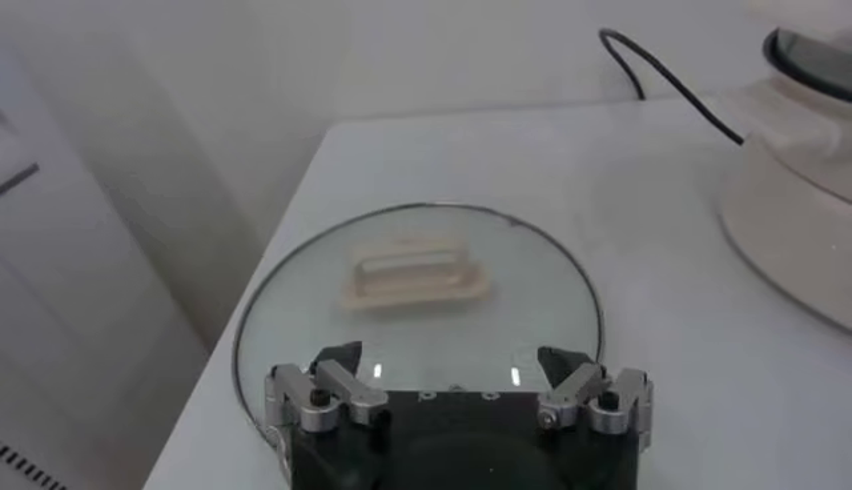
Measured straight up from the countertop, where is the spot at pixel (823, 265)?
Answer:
Its height is 1.7 inches.
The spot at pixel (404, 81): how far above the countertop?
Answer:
Its height is 2.0 inches.
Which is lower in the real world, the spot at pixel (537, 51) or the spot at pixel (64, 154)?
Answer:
The spot at pixel (64, 154) is lower.
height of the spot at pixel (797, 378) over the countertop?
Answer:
Its height is 0.0 inches.
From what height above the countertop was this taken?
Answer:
The camera is at 10.3 inches.
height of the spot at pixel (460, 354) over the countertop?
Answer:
It's 0.0 inches up.
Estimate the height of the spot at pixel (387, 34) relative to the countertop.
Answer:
Its height is 4.5 inches.
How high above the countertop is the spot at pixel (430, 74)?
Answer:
Its height is 2.2 inches.
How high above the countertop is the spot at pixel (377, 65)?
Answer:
It's 3.0 inches up.
